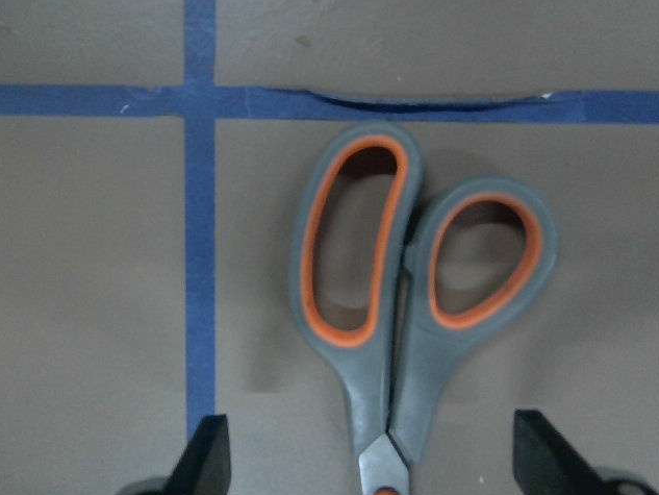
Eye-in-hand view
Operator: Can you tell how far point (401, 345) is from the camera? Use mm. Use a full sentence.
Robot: Relative to the camera, point (401, 345) sits at a depth of 150 mm.
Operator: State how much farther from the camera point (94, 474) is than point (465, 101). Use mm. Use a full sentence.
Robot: Behind point (465, 101), at a greater camera distance, sits point (94, 474), by 22 mm.
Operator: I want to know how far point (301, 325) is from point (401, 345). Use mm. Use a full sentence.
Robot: Point (301, 325) and point (401, 345) sit about 32 mm from each other.
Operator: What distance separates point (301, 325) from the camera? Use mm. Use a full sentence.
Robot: Point (301, 325) appears at a camera distance of 151 mm.
